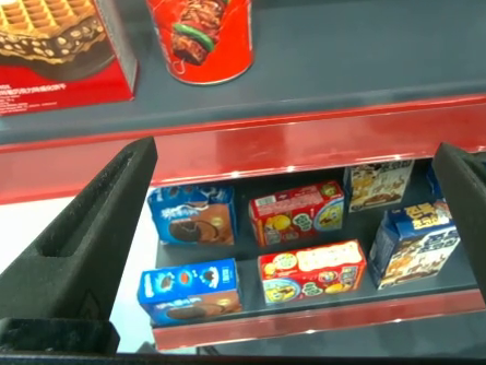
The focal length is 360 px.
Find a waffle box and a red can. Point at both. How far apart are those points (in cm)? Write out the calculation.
Waffle box: pixel (24, 27), depth ~ 20.4 cm
Red can: pixel (199, 0), depth ~ 21.7 cm
Difference in the image plane ~ 10.1 cm
Depth difference = 21.7 - 20.4 = 1.3 cm
Straight-line distance = sqrt(difference in the image plane**2 + depth difference**2) = sqrt(10.1**2 + 1.3**2) = 10.2 cm
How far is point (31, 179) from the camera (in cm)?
24.2
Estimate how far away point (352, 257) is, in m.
0.543
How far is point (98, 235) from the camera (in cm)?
8.5
